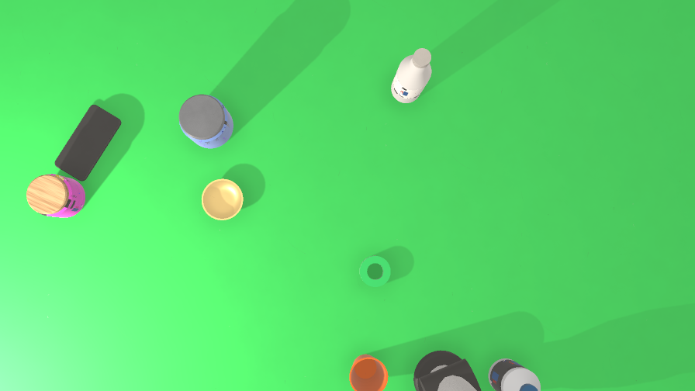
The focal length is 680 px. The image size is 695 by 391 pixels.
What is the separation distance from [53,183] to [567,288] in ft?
3.262

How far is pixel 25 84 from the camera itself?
1.347 meters

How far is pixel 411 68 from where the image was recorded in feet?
3.882

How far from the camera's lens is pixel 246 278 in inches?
52.53

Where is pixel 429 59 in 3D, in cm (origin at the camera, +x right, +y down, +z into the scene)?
(13.6, -22.7, 114.1)

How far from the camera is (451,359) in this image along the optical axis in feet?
4.270

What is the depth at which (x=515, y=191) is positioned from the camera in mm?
1364

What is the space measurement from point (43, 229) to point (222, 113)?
0.427 m

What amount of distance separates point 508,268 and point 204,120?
651 mm

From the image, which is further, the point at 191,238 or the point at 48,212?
the point at 191,238

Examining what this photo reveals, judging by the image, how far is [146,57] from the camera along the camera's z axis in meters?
1.359

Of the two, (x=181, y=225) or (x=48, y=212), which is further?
(x=181, y=225)

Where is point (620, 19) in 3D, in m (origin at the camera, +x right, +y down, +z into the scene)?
(0.556, -0.360, 1.396)

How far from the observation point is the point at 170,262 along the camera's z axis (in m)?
1.332

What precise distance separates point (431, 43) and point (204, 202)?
55.2 centimetres

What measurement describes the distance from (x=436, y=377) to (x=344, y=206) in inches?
14.53

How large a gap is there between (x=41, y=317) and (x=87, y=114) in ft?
1.318

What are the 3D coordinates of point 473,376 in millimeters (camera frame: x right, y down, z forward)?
(220, 315, 1193)

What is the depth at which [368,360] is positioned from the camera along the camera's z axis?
4.353 ft

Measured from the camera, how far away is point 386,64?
54.08 inches

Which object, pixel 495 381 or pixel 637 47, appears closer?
pixel 495 381
